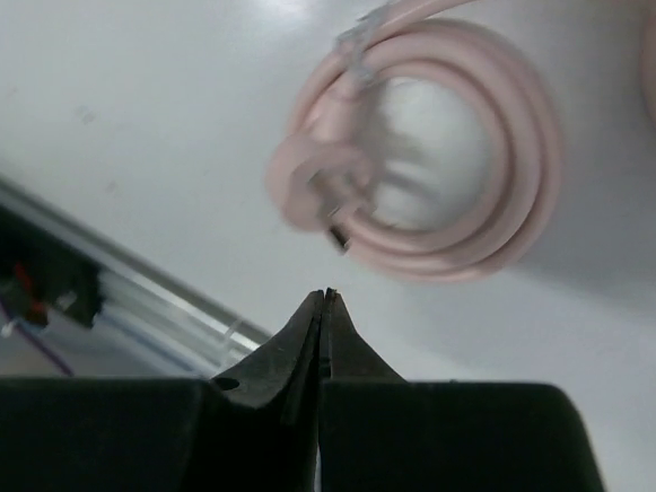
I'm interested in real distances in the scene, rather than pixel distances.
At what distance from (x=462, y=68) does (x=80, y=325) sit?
1.102 ft

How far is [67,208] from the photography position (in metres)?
0.282

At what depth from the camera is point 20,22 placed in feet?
0.690

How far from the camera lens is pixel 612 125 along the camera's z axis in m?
0.130

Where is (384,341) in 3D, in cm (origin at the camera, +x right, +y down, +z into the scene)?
(2.9, 4.8, 22.5)

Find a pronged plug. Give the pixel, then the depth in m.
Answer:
(321, 191), 0.165 m

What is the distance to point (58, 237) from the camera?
0.299 m

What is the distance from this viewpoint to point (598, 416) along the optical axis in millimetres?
193

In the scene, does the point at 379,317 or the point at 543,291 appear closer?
the point at 543,291

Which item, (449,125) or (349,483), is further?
(449,125)

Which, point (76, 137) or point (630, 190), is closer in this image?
point (630, 190)

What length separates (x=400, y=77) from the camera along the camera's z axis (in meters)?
0.150

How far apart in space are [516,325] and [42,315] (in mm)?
373

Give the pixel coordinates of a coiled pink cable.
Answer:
(434, 168)

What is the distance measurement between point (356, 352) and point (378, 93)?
100 millimetres

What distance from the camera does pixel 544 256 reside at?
0.534 ft

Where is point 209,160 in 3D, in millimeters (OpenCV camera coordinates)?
(-55, -40, 208)

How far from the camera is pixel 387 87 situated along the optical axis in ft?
0.504

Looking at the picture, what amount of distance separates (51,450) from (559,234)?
0.532ft
